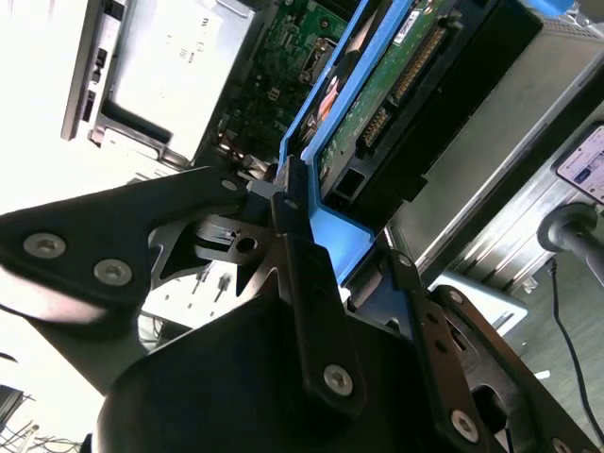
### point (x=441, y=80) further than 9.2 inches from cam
No

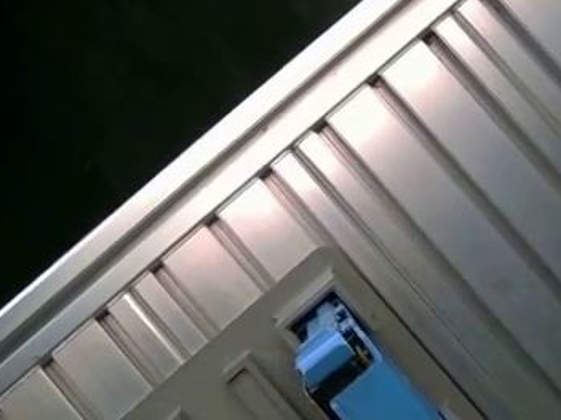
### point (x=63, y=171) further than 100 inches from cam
No

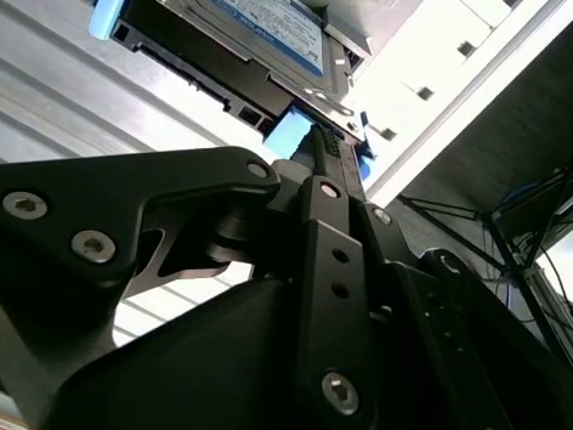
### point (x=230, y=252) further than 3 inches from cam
Yes

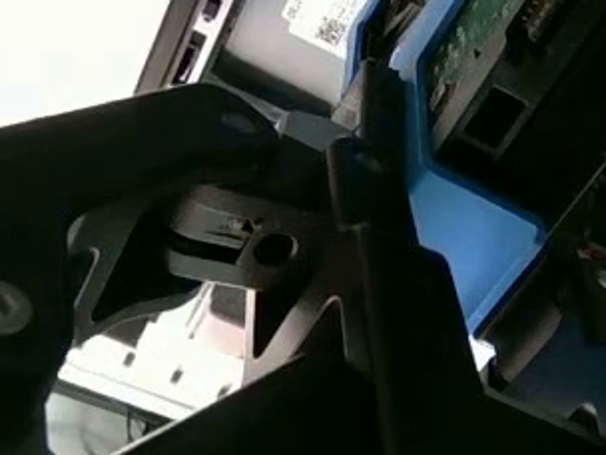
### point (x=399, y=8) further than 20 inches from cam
No

